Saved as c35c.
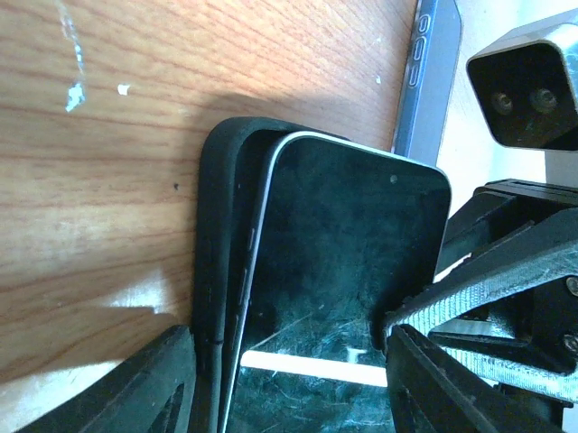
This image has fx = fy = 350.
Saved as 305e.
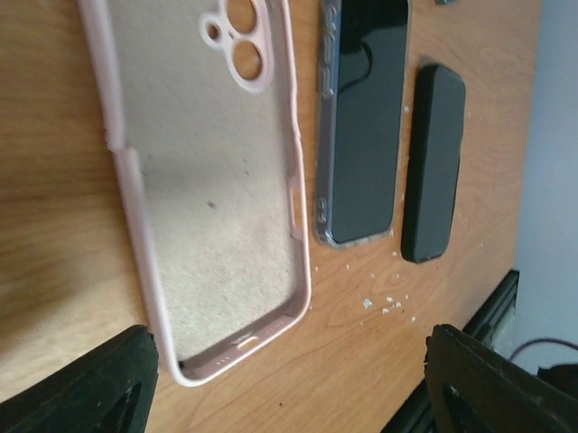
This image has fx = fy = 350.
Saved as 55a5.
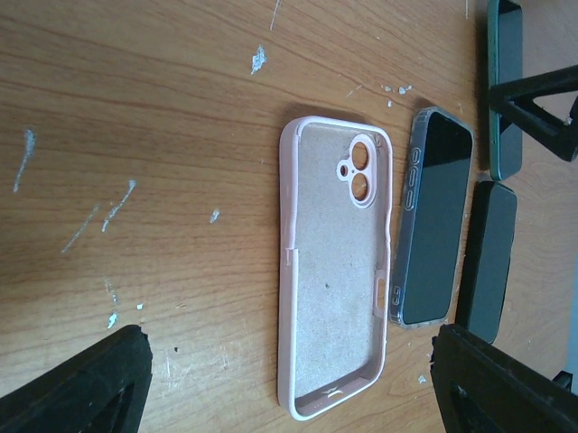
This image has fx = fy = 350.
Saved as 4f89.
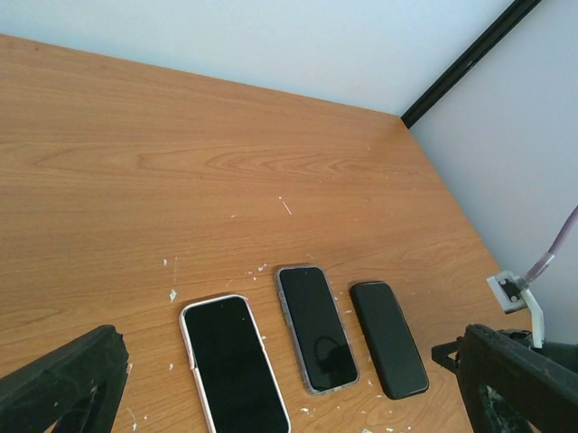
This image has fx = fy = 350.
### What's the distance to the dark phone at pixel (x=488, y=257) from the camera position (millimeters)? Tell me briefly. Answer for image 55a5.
314 mm.

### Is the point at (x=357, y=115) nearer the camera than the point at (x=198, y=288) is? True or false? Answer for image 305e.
false

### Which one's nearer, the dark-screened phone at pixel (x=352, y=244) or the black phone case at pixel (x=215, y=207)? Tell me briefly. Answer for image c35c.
Pretty sure it's the black phone case.

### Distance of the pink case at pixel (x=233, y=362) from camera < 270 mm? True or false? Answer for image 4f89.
false

